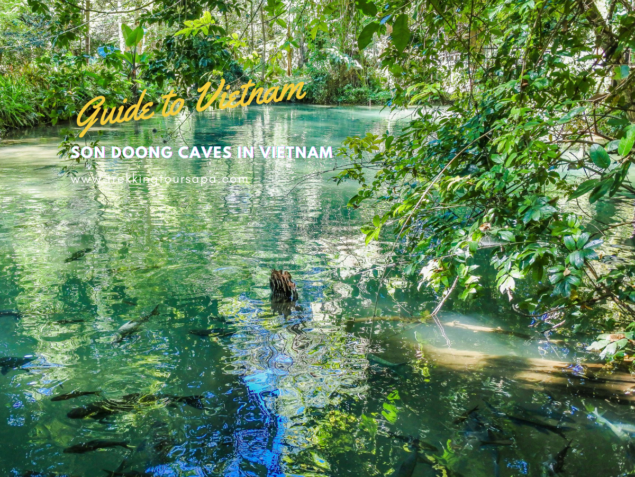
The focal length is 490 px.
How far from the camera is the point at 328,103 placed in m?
35.6

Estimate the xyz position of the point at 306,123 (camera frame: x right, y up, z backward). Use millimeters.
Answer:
(-486, 5156, -21875)

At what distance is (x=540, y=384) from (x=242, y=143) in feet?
44.2

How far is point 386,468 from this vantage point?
2.92 m

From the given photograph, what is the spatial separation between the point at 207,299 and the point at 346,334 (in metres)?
1.59

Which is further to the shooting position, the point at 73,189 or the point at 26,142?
the point at 26,142

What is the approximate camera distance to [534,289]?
541cm

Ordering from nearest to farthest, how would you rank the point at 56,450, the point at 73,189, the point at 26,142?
the point at 56,450
the point at 73,189
the point at 26,142

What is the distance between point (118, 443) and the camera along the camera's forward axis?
3.06 m

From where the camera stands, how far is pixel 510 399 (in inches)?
140

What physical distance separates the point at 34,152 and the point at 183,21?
1121cm

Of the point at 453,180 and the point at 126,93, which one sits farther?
the point at 126,93

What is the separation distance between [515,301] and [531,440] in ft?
7.45

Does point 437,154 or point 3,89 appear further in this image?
point 3,89

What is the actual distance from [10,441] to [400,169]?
11.0 feet

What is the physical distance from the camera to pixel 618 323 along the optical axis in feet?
14.5

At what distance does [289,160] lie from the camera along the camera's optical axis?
43.0ft

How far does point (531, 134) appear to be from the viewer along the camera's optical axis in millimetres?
2924

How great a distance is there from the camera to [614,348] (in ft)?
8.95

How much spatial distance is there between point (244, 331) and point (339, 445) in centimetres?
168

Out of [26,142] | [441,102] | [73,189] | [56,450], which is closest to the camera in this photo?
[56,450]

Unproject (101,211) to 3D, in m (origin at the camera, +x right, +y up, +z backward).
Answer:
(-3.64, 0.46, -8.24)

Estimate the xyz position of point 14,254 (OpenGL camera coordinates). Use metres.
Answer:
(-3.85, -0.20, -6.21)
